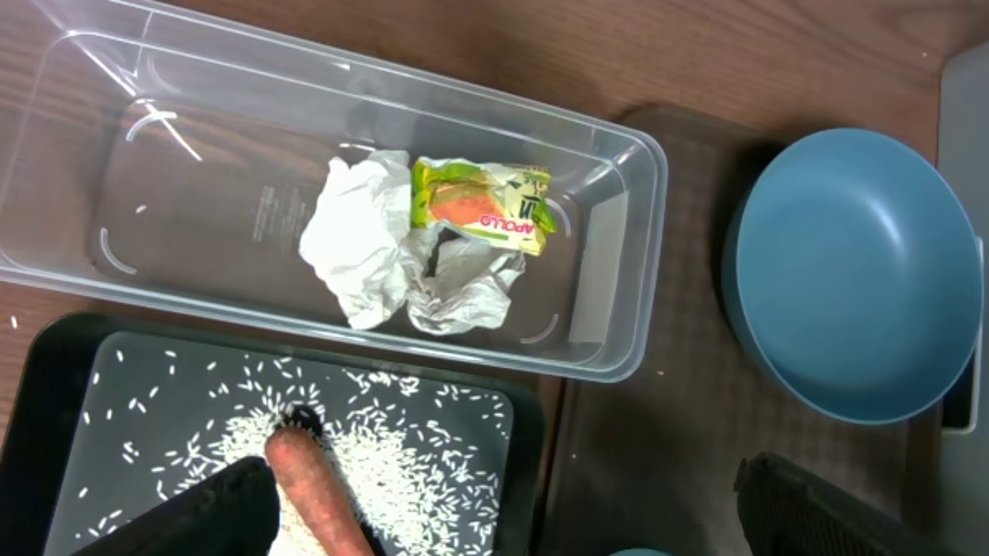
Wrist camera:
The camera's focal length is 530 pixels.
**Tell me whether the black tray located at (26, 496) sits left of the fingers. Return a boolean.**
true

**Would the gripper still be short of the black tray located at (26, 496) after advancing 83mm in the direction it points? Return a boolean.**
true

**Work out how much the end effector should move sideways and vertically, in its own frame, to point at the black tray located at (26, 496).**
left 253mm, then down 146mm

